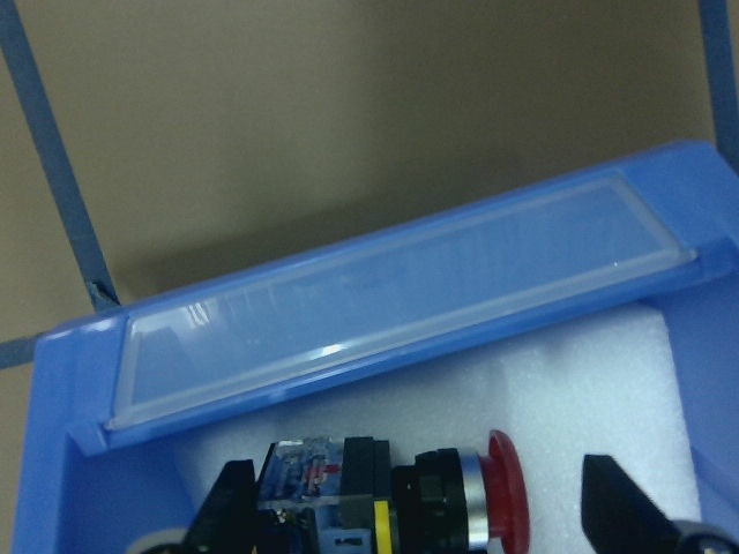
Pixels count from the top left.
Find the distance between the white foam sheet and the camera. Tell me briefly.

Somewhere near 18.2 cm.

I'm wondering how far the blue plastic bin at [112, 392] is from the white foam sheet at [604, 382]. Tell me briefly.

Best guess: 15.3 cm.

